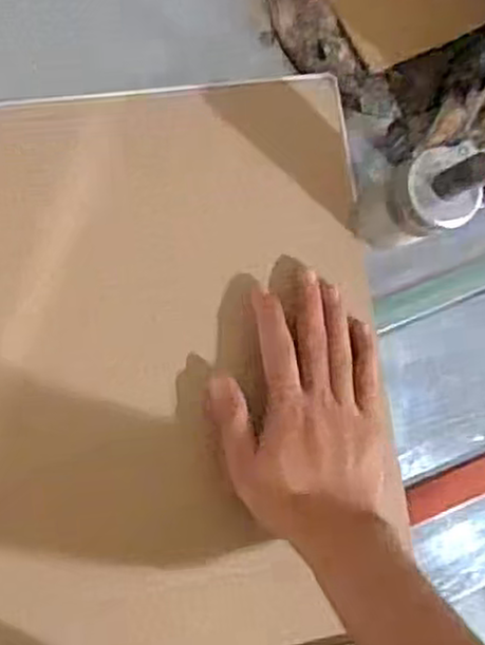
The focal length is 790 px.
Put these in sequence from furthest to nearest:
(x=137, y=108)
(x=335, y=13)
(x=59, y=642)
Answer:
1. (x=335, y=13)
2. (x=137, y=108)
3. (x=59, y=642)

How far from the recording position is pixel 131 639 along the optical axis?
53.9cm

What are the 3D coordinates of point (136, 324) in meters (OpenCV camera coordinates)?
(-0.079, 0.002, 0.577)

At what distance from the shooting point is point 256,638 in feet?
1.75

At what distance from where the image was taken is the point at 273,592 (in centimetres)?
53.9

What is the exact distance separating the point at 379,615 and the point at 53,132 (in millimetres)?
397

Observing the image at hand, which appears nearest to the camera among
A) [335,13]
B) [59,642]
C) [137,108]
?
[59,642]

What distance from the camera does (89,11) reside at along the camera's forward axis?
59.3cm

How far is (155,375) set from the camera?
0.57 metres

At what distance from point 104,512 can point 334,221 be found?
0.916 ft

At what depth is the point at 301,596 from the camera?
533 millimetres

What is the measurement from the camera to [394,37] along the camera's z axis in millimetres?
653

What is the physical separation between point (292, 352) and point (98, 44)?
0.27 metres

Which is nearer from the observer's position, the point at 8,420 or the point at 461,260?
the point at 8,420

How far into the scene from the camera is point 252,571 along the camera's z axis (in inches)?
21.44

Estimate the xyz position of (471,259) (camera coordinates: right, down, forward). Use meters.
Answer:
(0.179, -0.049, 0.654)

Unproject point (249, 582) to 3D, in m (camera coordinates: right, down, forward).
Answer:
(0.004, 0.181, 0.543)

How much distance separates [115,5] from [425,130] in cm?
26.4

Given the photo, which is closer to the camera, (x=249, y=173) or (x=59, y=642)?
(x=59, y=642)

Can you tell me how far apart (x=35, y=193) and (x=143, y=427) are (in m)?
0.19

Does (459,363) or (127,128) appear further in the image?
(459,363)

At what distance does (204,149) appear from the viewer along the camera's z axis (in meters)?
0.59

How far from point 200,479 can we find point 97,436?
0.08 m
